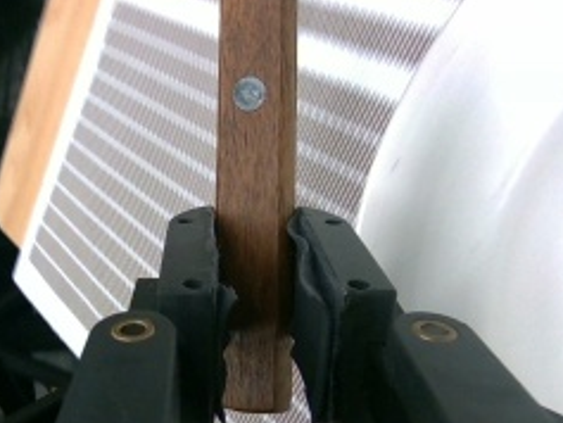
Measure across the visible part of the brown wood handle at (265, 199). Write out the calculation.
Physical span ≈ 1.6 cm
Opposite edges: (217, 199), (293, 199)
Apparent span = 293 − 217 = 76 px
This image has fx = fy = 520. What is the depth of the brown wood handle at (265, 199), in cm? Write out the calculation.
Depth = focal length × physical span ÷ apparent span = 520 × 1.6 ÷ 76 = 10.9 cm
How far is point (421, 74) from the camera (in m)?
0.119
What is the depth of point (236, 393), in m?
0.110
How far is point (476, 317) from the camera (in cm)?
11.9
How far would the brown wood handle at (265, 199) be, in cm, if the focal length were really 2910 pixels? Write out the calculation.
Depth = focal length × physical span ÷ apparent span = 2910 × 1.6 ÷ 76 = 61.3 cm
